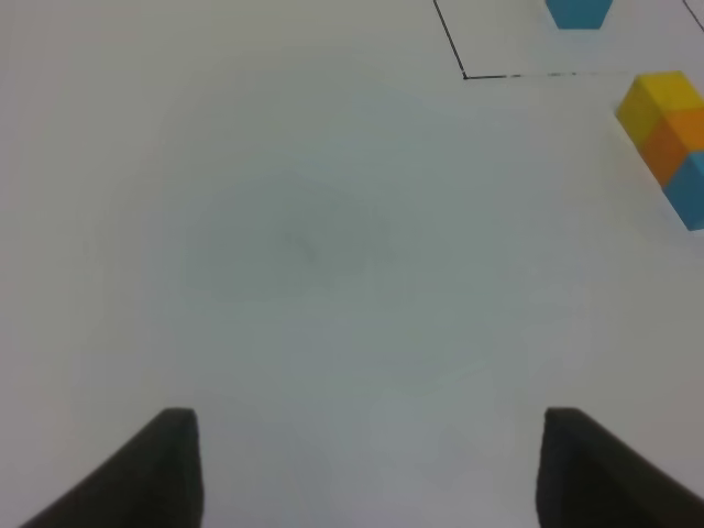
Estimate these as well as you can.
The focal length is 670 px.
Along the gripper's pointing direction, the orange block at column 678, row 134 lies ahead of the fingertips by 35 centimeters.
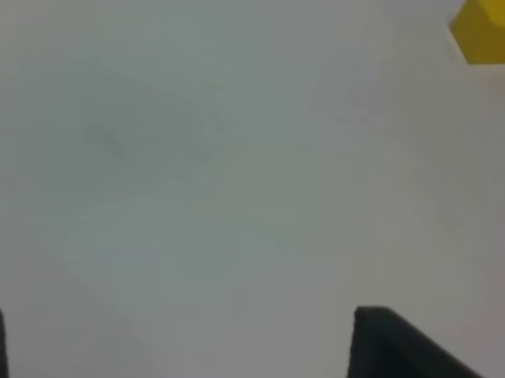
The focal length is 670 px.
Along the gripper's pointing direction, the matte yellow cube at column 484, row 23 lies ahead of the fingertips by 36 centimeters.
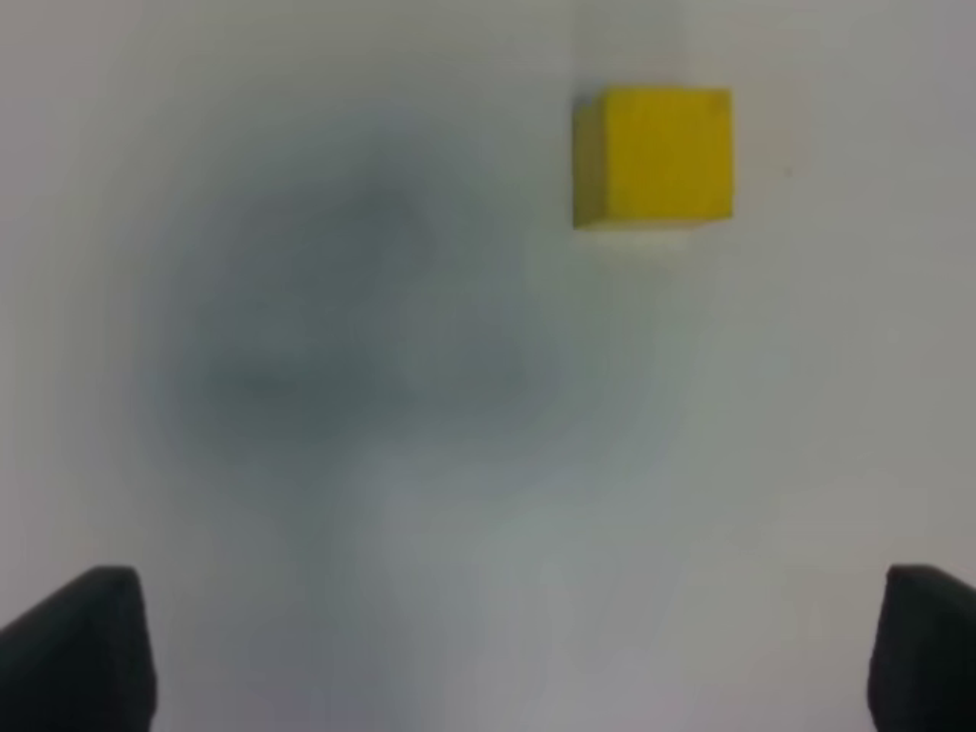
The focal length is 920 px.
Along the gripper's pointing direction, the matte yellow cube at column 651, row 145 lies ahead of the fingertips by 18 centimeters.
